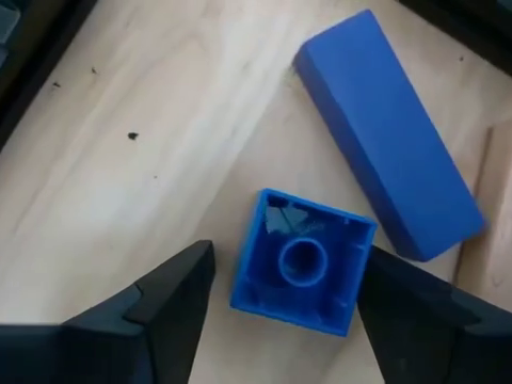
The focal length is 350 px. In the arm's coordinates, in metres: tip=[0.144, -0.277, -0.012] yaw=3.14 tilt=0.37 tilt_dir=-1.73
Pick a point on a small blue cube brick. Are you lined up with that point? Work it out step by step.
Small blue cube brick: pixel (301, 262)
Spot straight below the gripper: (279, 253)
Offset right in the image ≈ 0.003 m
Offset up in the image ≈ 0.000 m
Image right, in the arm's axes = (cos(yaw), sin(yaw)) = (cos(3.14), sin(3.14)) = (-1.000, 0.002)
Image up, in the arm's axes = (-sin(yaw), cos(yaw)) = (-0.002, -1.000)
Move = offset right × image right + offset up × image up = 0.003 × (-1.000, 0.002) + 0.000 × (-0.002, -1.000) = (-0.003, 0.000) m
Goal = tip + move = (0.144, -0.277) + (-0.003, 0.000) = (0.141, -0.277) m
Length of the move = √((-0.003)² + 0.000²) = 0.003 m
Lined up (within 0.02 m)? 0.003 < 0.02, so yes
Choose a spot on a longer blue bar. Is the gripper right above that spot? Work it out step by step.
Longer blue bar: pixel (389, 132)
Spot straight below the gripper: (279, 253)
Offset right in the image ≈ 0.030 m
Offset up in the image ≈ 0.036 m
Image right, in the arm's axes = (cos(yaw), sin(yaw)) = (cos(3.14), sin(3.14)) = (-1.000, 0.002)
Image up, in the arm's axes = (-sin(yaw), cos(yaw)) = (-0.002, -1.000)
Move = offset right × image right + offset up × image up = 0.030 × (-1.000, 0.002) + 0.036 × (-0.002, -1.000) = (-0.030, -0.036) m
Goal = tip + move = (0.144, -0.277) + (-0.030, -0.036) = (0.114, -0.313) m
Length of the move = √((-0.030)² + (-0.036)²) = 0.047 m
Lined up (within 0.02 m)? 0.047 ≥ 0.02, so no
